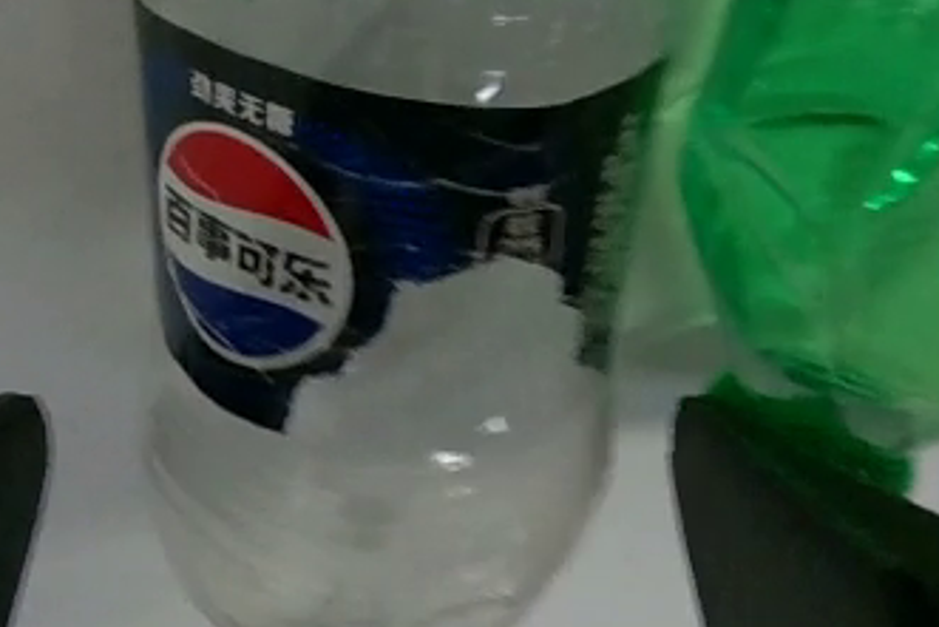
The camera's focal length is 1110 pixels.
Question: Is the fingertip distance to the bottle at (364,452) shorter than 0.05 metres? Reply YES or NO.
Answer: YES.

